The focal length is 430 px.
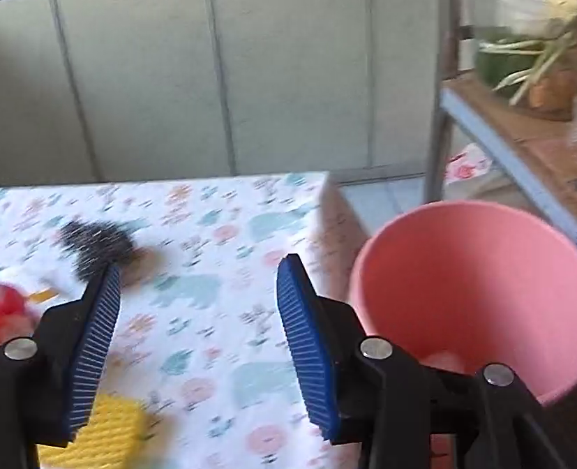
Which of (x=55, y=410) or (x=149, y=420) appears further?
(x=149, y=420)

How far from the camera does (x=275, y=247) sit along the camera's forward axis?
385 millimetres

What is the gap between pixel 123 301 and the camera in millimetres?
338

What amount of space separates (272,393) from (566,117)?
47.4 cm

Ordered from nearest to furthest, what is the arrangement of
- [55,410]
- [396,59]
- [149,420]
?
1. [55,410]
2. [149,420]
3. [396,59]

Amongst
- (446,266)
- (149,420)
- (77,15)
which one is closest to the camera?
(149,420)

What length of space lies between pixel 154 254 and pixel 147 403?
0.156m

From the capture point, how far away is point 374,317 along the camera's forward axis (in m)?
0.373

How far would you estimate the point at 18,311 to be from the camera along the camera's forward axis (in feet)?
0.870

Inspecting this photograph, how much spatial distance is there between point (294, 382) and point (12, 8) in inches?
42.86

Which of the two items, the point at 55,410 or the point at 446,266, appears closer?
the point at 55,410

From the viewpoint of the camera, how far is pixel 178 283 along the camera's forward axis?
355 millimetres

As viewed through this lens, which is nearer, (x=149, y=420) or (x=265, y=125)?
(x=149, y=420)

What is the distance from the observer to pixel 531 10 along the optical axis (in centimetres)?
39.1

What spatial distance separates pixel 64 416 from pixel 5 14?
1.162 meters

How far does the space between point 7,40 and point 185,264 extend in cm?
94.9

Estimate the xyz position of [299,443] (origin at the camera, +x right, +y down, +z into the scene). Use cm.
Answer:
(1.2, 12.7, 24.0)

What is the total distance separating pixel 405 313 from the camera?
0.424 m

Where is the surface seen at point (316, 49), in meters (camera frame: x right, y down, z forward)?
(0.082, -0.453, 1.001)

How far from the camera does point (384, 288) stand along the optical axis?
0.380m

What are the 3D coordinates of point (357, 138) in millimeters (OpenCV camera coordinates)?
(199, -261, 1180)

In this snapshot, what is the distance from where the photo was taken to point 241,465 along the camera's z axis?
23.2cm

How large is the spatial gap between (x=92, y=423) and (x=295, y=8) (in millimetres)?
968
